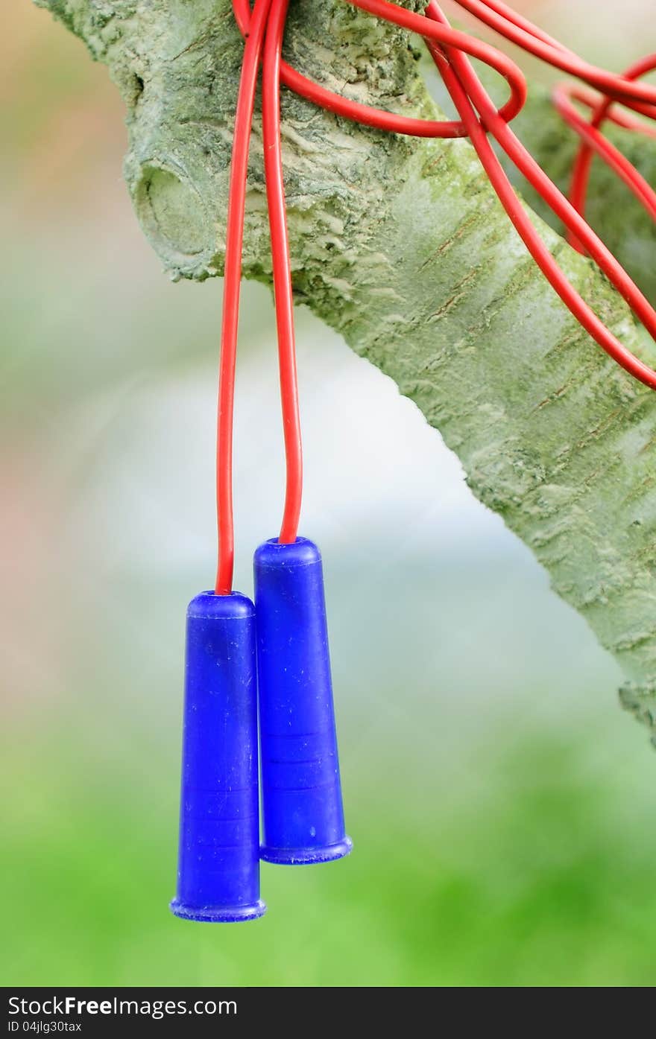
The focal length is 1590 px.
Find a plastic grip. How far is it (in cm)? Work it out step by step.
Pixel: (221, 766)
Endpoints: (218, 922), (221, 597)
Size in pixels = sqrt((221 - 218)^2 + (922 - 597)^2) = 325 px
True size: about 11.3 cm
Distance from the camera = focal length * true size / size in pixels = 1590 * 11.3 / 325 = 55.3 cm
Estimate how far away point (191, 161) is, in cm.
57.6
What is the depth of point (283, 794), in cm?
55.6
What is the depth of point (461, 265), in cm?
59.6
